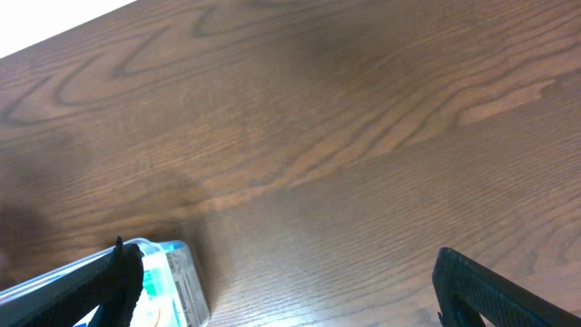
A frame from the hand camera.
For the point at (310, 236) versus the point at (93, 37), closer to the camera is the point at (310, 236).
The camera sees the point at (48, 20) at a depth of 17.4in.
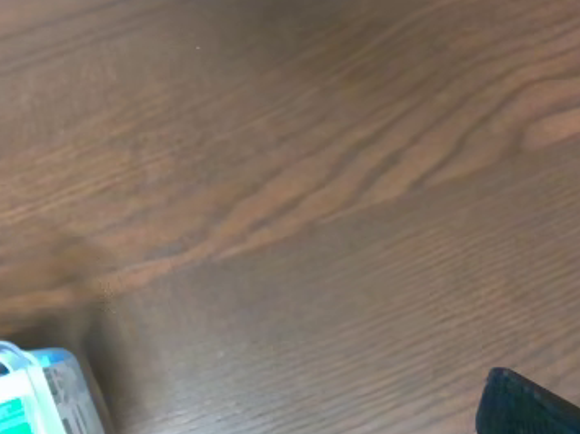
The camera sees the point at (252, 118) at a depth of 15.0in.
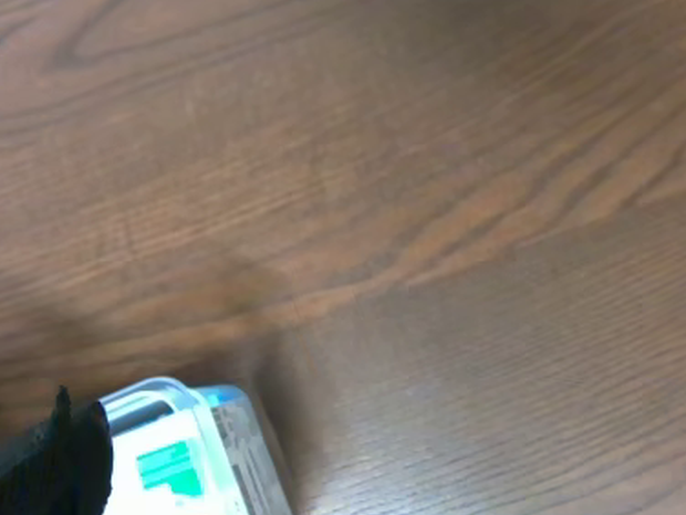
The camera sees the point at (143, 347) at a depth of 16.1in.
